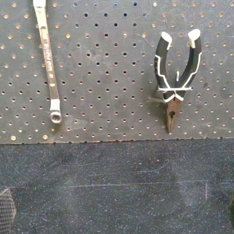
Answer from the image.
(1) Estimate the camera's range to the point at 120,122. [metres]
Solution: Estimated at 0.364 m.
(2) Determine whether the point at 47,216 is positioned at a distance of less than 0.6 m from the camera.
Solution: Yes
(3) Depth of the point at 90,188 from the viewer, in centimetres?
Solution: The camera is 29.4 cm from the point at 90,188.
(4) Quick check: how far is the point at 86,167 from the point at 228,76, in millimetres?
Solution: I get 254 mm.
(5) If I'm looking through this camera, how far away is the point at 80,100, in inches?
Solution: Its depth is about 13.5 in.
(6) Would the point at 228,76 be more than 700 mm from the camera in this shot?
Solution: No
